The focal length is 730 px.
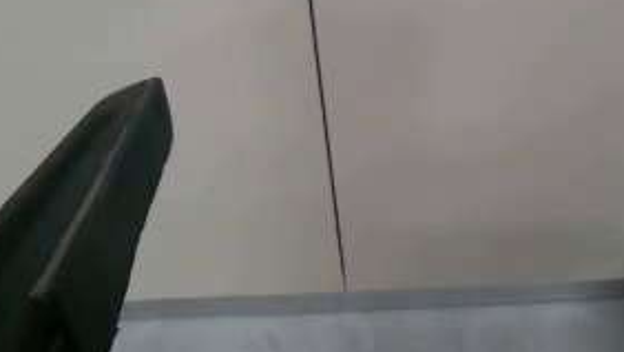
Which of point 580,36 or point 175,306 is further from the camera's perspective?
point 175,306

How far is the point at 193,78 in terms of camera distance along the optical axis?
54.7 centimetres

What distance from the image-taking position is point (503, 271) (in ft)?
2.355

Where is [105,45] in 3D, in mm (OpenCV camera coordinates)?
(-145, -94, 526)

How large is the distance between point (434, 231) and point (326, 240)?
10.2 cm

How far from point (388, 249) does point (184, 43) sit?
0.289 metres

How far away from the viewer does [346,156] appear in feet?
1.991

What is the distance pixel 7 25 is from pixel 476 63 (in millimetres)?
334

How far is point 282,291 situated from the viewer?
29.25 inches

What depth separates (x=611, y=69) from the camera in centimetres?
53.4

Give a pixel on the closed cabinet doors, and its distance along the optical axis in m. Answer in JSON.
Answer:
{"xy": [572, 14], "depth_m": 0.499}

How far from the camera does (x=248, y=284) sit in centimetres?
73.4

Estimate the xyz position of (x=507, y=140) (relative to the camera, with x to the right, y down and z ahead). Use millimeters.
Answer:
(165, -30, 590)

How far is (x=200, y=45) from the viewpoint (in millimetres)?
526

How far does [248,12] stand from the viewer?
505 millimetres

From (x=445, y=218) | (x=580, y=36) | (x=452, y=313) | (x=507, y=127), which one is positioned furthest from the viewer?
(x=452, y=313)

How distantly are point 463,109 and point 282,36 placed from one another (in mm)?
158

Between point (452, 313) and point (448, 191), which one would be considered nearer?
point (448, 191)
